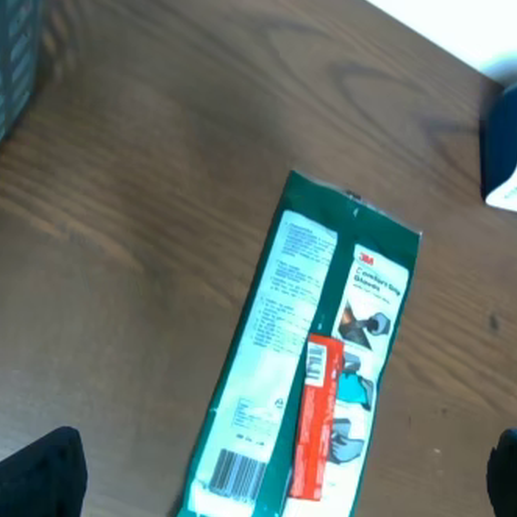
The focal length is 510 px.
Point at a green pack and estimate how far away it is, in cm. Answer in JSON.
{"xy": [336, 261], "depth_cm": 43.1}
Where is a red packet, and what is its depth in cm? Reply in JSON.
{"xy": [322, 363], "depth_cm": 40.4}
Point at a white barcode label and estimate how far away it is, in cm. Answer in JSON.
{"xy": [239, 470], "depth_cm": 36.7}
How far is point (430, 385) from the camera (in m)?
0.455
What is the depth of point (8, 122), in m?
0.341
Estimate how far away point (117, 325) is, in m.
0.368
